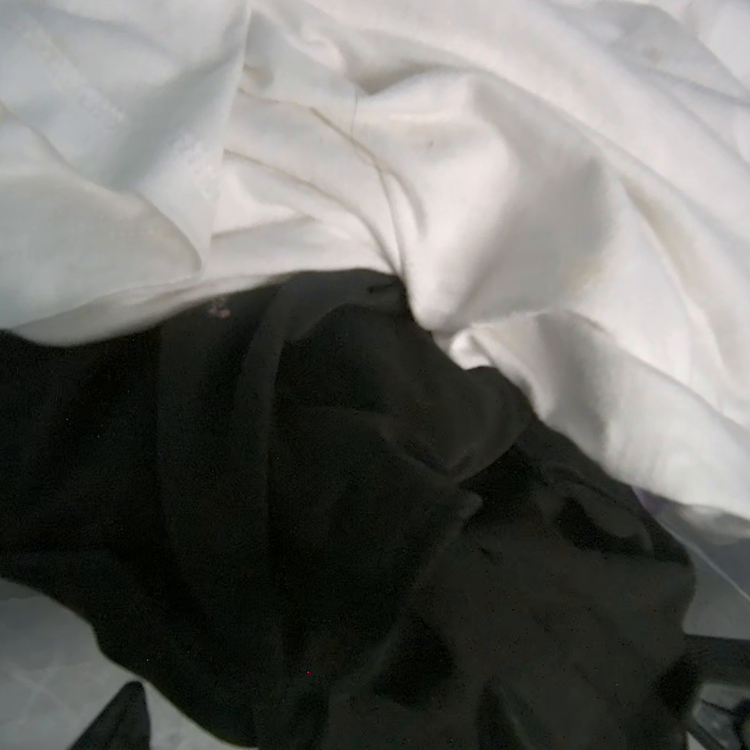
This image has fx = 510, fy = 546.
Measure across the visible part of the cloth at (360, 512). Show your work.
True span ≈ 10.2 cm
Edges: (188, 715), (483, 368)
Apparent span = √((483 − 188)² + (715 − 368)²) = 455 px
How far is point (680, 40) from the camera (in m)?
0.151
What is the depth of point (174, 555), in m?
0.100
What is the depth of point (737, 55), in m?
0.167
